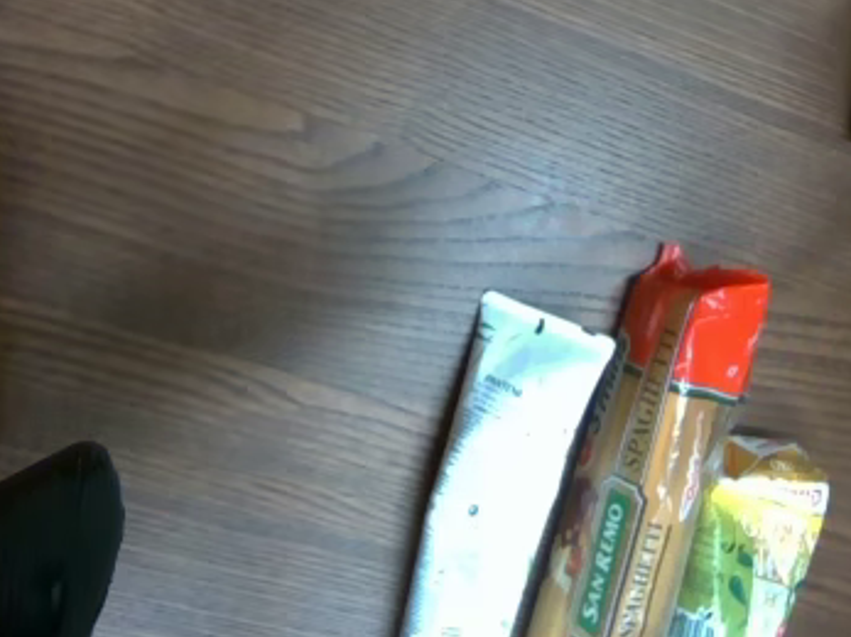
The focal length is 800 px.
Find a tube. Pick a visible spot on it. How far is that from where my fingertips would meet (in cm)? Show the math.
Where the fingertips would meet: at (518, 490), depth ≈ 9.5 cm
Tube: at (535, 356), depth ≈ 37.9 cm
Ahead = object depth - fingertip depth = 37.9 - 9.5 = 28.4 cm
Right of the fingertips ≈ 0.5 cm
Down from the fingertips ≈ 3.7 cm
Straight-line distance = sqrt(ahead^2 + right^2 + down^2) = sqrt(28.4^2 + 0.5^2 + 3.7^2) = 28.6 cm
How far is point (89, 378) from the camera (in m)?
0.368
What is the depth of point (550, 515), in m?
0.403
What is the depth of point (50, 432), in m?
0.364
